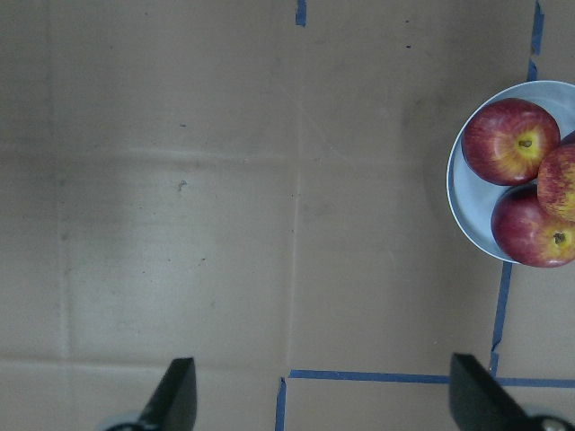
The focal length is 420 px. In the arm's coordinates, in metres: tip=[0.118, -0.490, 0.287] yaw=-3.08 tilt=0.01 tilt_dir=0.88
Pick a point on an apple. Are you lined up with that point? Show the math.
Apple: at (509, 135)
Where the gripper would land: (303, 243)
Error right in the image: about 0.178 m
Error up in the image: about 0.105 m
Image right, in the arm's axes = (cos(yaw), sin(yaw)) = (cos(-3.08), sin(-3.08)) = (-0.998, -0.062)
Image up, in the arm's axes = (-sin(yaw), cos(yaw)) = (0.062, -0.998)
Move = error right * image right + error up * image up = 0.178 * (-0.998, -0.062) + 0.105 * (0.062, -0.998) = (-0.171, -0.116) m
Goal = tip + move = (0.118, -0.490) + (-0.171, -0.116) = (-0.053, -0.606) m
Length of the move = sqrt((-0.171)^2 + (-0.116)^2) = 0.207 m
Lined up (within 0.02 m)? 0.207 >= 0.02, so no
